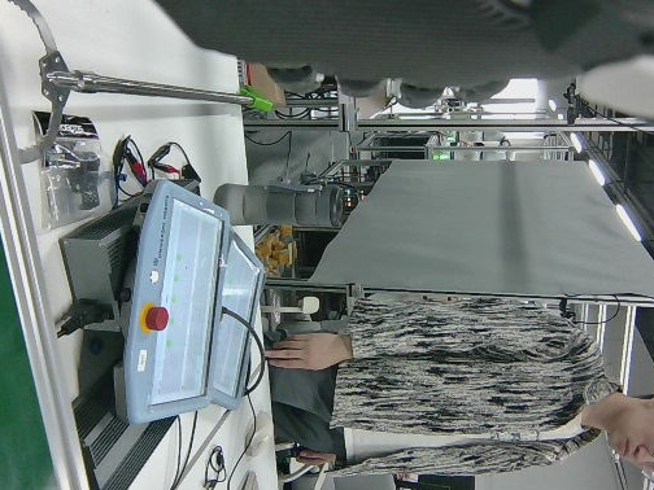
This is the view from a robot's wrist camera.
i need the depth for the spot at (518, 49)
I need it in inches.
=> 3.6 in.
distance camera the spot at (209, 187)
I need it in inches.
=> 43.3 in.
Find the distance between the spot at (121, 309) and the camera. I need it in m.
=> 0.744 m.
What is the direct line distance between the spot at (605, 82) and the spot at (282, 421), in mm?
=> 1566 mm.
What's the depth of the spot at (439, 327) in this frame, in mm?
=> 1425 mm.
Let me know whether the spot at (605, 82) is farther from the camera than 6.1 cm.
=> Yes.
